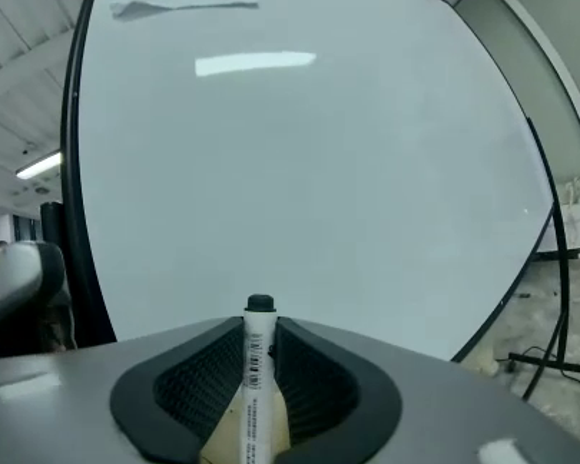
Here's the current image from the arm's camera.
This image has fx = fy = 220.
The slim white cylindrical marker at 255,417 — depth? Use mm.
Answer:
98 mm.
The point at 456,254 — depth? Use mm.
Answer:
249 mm.
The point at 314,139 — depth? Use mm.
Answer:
196 mm.
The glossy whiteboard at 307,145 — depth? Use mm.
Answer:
193 mm.
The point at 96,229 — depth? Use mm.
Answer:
127 mm.
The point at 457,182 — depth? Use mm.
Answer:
264 mm.
